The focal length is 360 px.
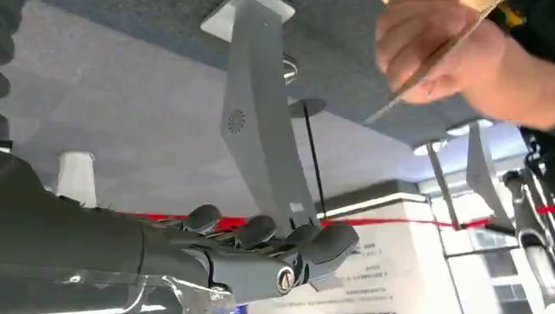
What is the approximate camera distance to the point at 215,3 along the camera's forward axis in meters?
1.468

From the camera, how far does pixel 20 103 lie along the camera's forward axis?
1914mm

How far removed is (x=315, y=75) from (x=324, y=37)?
38.9 centimetres

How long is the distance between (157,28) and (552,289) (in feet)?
6.629

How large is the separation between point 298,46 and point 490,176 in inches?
89.89

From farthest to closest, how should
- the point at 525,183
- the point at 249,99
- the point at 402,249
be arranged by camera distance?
the point at 402,249 → the point at 525,183 → the point at 249,99

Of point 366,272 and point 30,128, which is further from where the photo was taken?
point 366,272

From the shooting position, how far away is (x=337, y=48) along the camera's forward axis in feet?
6.478

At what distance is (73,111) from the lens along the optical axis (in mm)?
2091

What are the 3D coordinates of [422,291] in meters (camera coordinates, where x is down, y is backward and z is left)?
(1.754, -4.897, -1.876)

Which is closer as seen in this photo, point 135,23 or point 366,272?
point 135,23

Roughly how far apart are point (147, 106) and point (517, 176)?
6.661 ft

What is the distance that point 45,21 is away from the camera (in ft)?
4.499

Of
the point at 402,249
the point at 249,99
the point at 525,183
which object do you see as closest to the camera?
the point at 249,99

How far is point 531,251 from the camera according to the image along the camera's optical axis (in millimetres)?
1665

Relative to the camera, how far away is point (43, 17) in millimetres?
1344

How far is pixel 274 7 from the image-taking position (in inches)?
60.14

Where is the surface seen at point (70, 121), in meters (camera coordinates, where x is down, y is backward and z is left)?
(-0.230, -2.205, 1.332)

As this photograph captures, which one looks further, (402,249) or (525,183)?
(402,249)

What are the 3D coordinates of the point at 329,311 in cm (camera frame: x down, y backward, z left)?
(229.8, -549.0, -76.1)

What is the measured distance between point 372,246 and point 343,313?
1069 mm

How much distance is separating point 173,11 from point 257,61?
0.431 meters

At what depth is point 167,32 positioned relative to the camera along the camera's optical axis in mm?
1588
